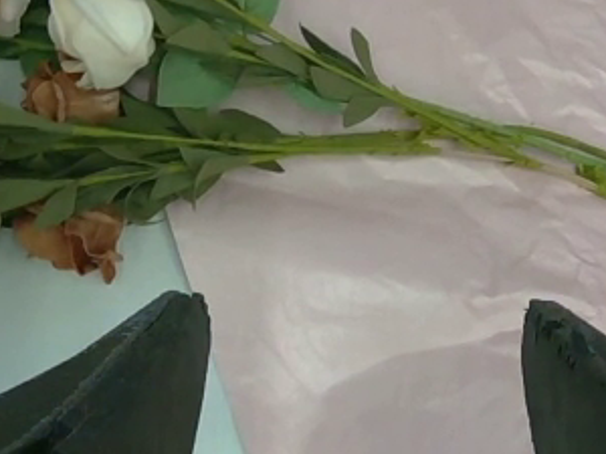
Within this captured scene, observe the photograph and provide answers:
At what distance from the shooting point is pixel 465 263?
37.6cm

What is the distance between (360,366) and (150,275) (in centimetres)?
10.1

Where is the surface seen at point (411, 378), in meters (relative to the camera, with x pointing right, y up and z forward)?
(0.050, -0.069, 0.360)

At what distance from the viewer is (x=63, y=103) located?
1.072 ft

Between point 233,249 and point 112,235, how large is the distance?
0.058 metres

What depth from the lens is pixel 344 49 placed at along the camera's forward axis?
15.38 inches

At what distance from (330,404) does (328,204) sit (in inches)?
3.60

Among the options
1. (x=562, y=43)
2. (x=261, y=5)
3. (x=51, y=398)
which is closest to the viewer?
(x=51, y=398)

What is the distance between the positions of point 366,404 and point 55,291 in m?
0.143

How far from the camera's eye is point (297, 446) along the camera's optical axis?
347 mm

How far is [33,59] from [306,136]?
4.85 inches

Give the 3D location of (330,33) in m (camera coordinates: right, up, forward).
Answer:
(0.014, 0.096, 0.391)

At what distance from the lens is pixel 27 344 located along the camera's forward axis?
1.125ft

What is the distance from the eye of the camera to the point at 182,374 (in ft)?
0.440

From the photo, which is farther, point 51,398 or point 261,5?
point 261,5

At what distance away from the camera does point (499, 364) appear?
0.366m

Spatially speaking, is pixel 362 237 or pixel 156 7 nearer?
pixel 156 7

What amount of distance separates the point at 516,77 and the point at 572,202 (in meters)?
0.071

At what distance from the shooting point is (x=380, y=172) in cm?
38.1

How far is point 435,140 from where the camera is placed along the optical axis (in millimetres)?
387

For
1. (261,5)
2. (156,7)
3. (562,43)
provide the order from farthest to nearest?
(562,43), (261,5), (156,7)

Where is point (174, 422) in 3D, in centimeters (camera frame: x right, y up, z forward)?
(-2.0, -3.1, 13.0)

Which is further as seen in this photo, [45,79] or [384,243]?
[384,243]
